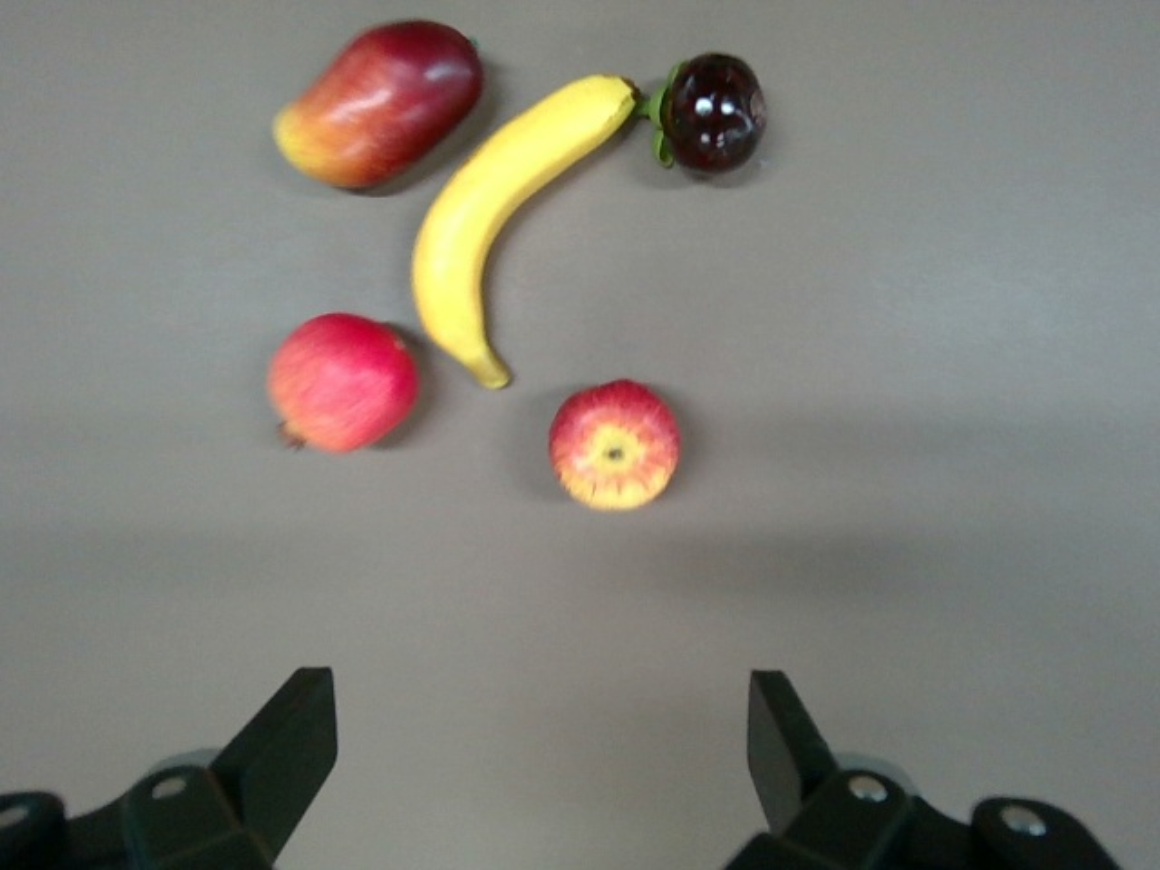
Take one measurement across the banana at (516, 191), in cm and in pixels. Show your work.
Real span ≈ 16.1 cm
Edge pixels: (444, 348), (565, 86)
Span in the image = √((565 − 444)² + (348 − 86)²) = 289 px
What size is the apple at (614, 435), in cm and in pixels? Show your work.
Real span ≈ 7.1 cm
Edge pixels: (614, 381), (614, 510)
Span in the image = 510 − 381 = 129 px
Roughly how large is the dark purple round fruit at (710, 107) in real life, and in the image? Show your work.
Real span ≈ 5.9 cm
Edge pixels: (694, 59), (731, 169)
Span in the image = √((731 − 694)² + (169 − 59)²) = 116 px
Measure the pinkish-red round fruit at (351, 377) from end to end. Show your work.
Real span ≈ 7.8 cm
Edge pixels: (274, 406), (411, 356)
Span in the image = √((411 − 274)² + (406 − 356)²) = 146 px
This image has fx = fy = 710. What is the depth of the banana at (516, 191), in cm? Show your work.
Distance = focal length × real span / span in the image = 710 × 16.1 / 289 = 39.6 cm
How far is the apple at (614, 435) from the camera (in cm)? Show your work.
Distance = focal length × real span / span in the image = 710 × 7.1 / 129 = 39.1 cm
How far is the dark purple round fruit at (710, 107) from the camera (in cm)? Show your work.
Distance = focal length × real span / span in the image = 710 × 5.9 / 116 = 36.1 cm
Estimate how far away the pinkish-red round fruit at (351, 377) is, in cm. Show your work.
Distance = focal length × real span / span in the image = 710 × 7.8 / 146 = 37.9 cm
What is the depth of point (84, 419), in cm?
45.1
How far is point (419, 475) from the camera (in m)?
0.448
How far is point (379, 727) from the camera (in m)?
0.471
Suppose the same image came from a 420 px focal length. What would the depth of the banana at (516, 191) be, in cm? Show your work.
Distance = focal length × real span / span in the image = 420 × 16.1 / 289 = 23.4 cm
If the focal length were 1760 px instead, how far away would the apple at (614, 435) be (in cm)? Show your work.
Distance = focal length × real span / span in the image = 1760 × 7.1 / 129 = 96.9 cm
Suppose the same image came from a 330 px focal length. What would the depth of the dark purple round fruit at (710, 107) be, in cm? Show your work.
Distance = focal length × real span / span in the image = 330 × 5.9 / 116 = 16.8 cm
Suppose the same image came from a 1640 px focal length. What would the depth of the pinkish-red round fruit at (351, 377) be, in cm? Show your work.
Distance = focal length × real span / span in the image = 1640 × 7.8 / 146 = 87.6 cm
